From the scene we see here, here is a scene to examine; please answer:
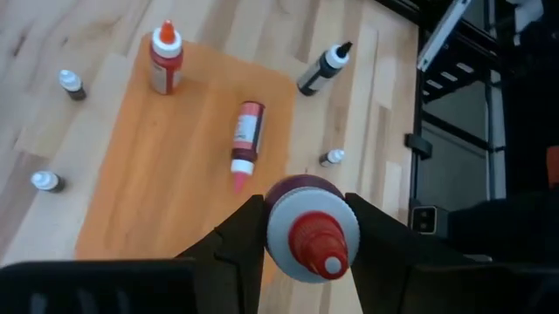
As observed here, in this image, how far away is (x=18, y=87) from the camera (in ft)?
1.016

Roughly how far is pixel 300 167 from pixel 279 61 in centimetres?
17.4

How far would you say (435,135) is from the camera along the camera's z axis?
1918 mm

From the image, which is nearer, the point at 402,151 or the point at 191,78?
the point at 191,78

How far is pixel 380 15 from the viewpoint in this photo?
580 mm

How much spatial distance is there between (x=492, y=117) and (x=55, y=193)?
275.9 centimetres

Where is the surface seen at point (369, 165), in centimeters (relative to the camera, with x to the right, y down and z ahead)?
(14.5, 0.9, 47.0)

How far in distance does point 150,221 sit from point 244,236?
0.297 meters

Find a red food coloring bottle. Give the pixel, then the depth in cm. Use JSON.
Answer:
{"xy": [307, 228], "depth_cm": 7.4}

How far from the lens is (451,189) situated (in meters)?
1.850

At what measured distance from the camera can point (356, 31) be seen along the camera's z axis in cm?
53.9

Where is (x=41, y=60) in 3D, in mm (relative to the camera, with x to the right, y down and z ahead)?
(-278, -116, 325)

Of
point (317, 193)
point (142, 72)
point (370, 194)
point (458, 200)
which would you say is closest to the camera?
point (317, 193)

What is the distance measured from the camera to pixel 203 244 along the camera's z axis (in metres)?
0.067

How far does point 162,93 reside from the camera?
0.368 metres

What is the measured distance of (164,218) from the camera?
0.334 metres

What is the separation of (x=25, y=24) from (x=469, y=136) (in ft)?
7.928

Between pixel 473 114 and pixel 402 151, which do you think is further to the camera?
pixel 473 114
